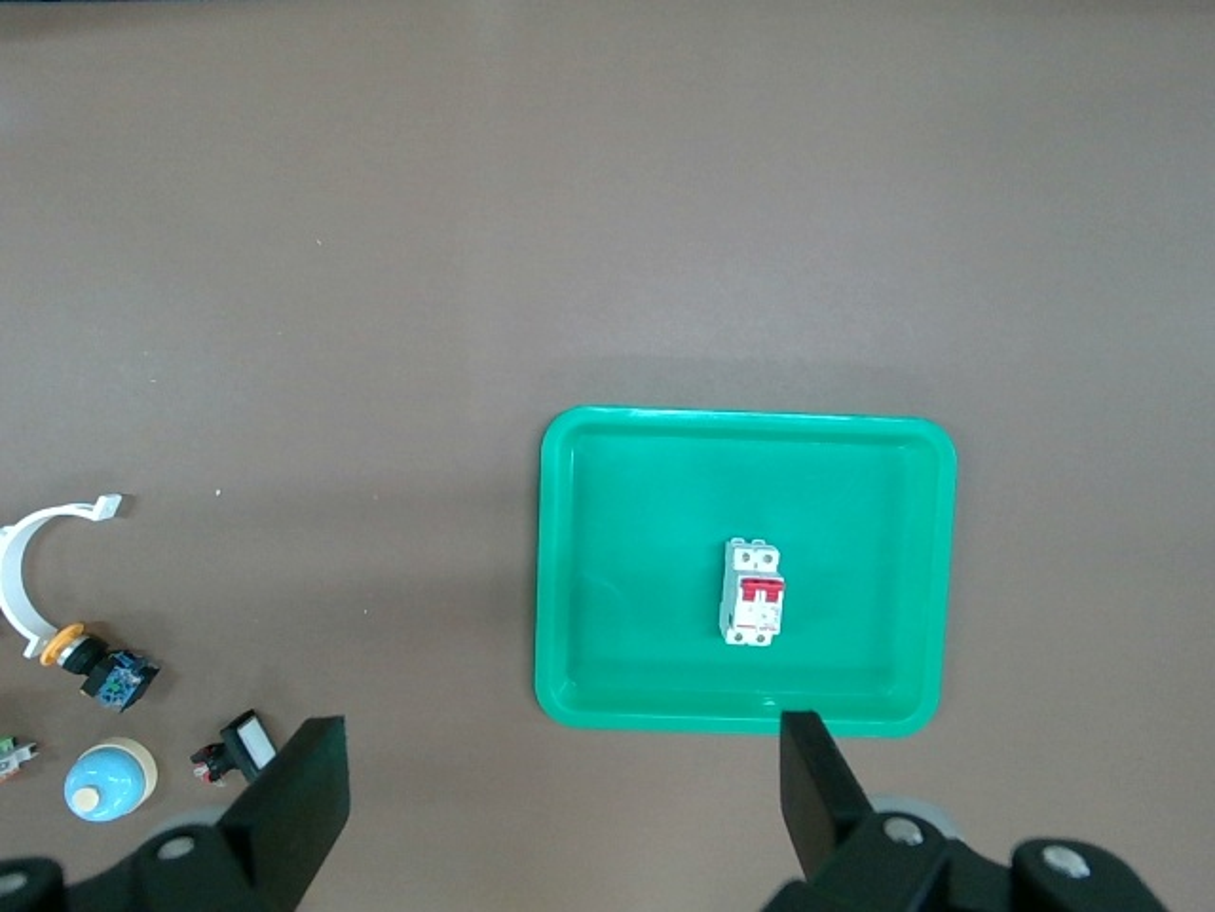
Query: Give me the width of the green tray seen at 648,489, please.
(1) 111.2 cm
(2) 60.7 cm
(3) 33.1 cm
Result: (3) 33.1 cm
